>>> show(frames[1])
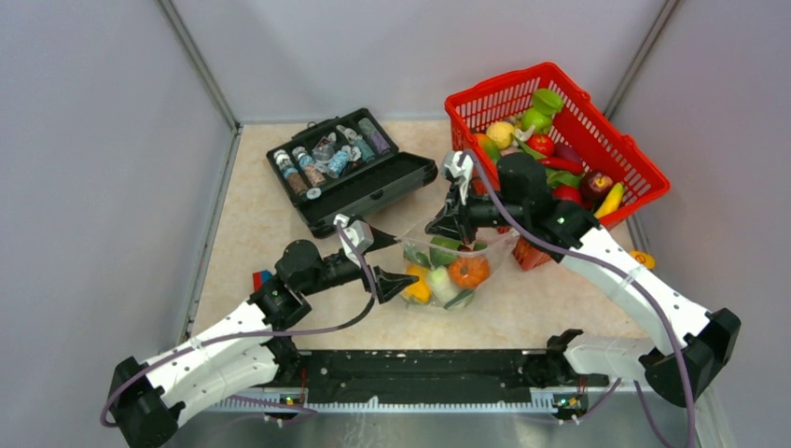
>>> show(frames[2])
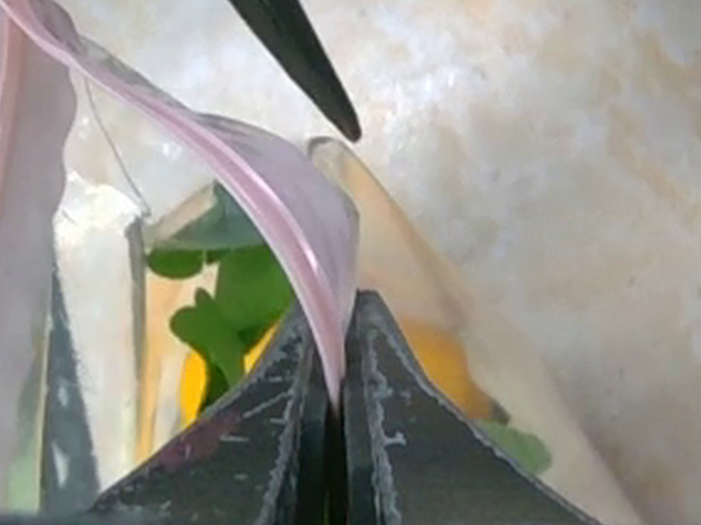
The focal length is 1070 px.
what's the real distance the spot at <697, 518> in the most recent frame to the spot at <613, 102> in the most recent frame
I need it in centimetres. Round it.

About 16cm.

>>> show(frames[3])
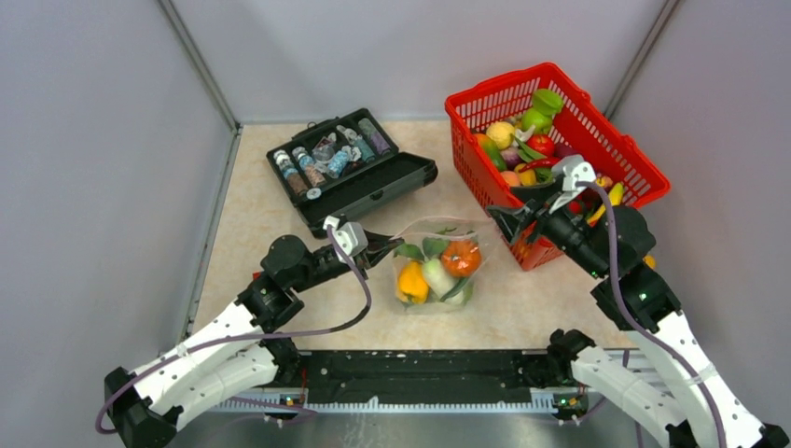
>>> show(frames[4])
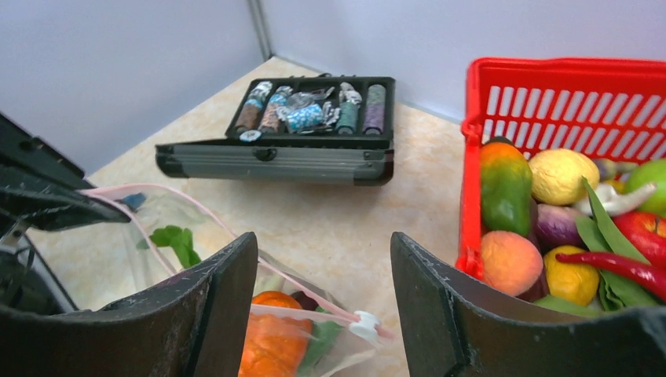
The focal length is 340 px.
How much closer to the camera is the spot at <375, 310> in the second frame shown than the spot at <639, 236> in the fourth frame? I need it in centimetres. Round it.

24cm.

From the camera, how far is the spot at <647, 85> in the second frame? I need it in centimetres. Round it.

About 43cm.

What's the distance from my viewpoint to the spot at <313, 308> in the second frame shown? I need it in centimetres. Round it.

About 13cm.

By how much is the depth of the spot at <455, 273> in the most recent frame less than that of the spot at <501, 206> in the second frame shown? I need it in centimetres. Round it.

34cm.

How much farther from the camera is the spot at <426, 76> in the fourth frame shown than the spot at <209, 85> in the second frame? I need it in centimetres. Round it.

25cm.

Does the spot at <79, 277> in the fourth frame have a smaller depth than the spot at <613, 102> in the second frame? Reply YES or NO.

NO.

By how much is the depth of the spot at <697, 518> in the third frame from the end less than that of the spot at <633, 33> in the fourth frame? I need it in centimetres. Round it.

8cm.

